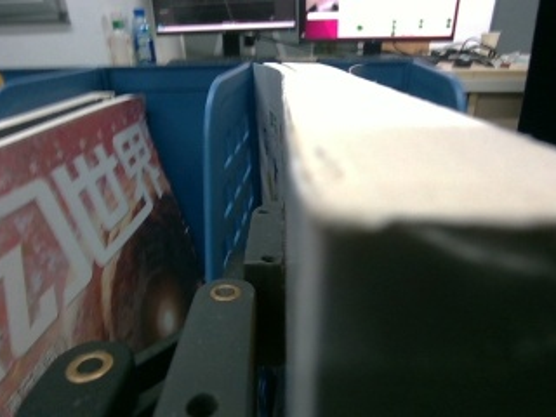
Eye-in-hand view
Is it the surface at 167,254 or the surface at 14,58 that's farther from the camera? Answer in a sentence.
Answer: Between the surface at 167,254 and the surface at 14,58, the more distant from the lens is the surface at 14,58.
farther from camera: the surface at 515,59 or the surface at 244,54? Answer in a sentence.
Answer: Comparing the surface at 244,54 and the surface at 515,59, the more distant object is the surface at 244,54.
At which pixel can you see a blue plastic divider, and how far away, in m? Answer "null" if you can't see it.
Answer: 230,164, 0.15 m
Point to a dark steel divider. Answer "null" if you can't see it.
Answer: null
